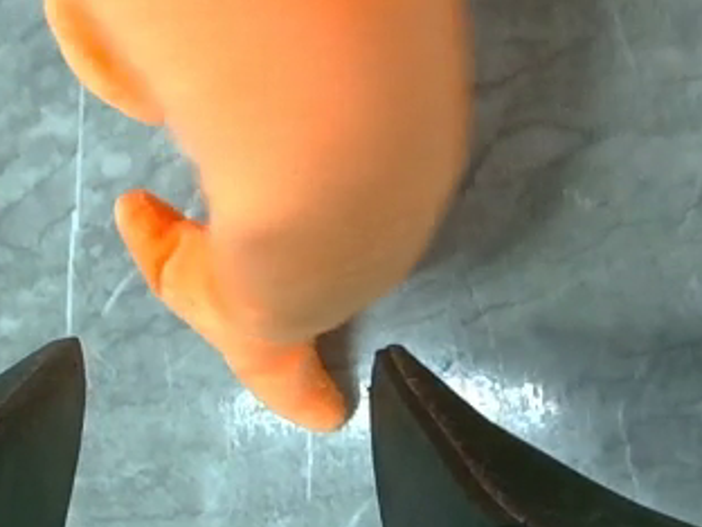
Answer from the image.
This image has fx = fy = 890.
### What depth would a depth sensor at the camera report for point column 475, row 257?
Approx. 17.8 cm

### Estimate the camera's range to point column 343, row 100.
Approx. 12.9 cm

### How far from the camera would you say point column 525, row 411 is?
Approx. 17.9 cm

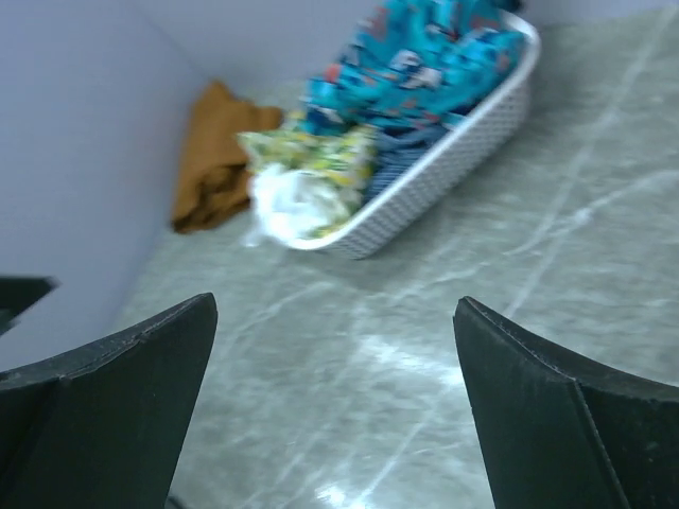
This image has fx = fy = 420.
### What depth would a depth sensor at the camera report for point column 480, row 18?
Approx. 44.0 cm

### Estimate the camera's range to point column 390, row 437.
Approx. 40.4 cm

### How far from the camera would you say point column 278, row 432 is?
Approx. 47.7 cm

